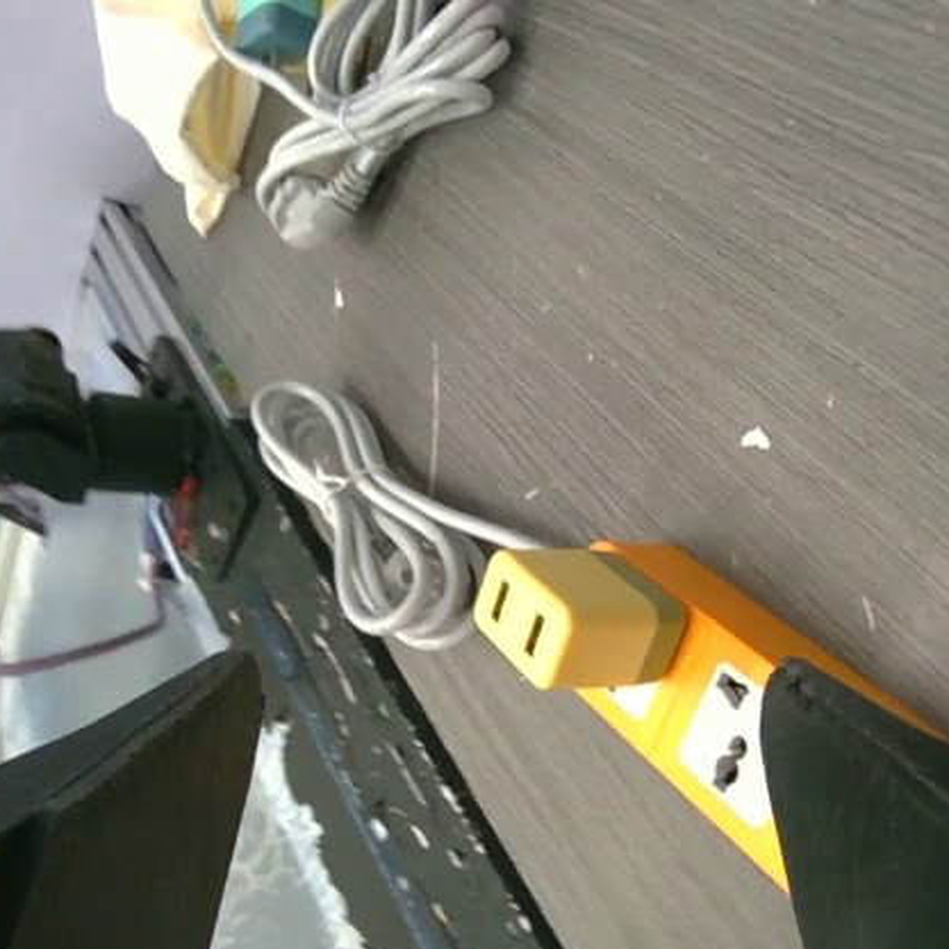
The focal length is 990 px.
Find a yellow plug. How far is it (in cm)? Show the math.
Position in the image: (579, 615)
Endpoints: (476, 619), (686, 619)
Apparent size = 686 − 476 = 210 px
Real size ≈ 5.9 cm
Distance = focal length × real size ÷ apparent size = 990 × 5.9 ÷ 210 = 27.8 cm
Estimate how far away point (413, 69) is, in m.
0.408
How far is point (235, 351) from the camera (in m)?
0.605
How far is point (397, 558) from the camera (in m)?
0.402
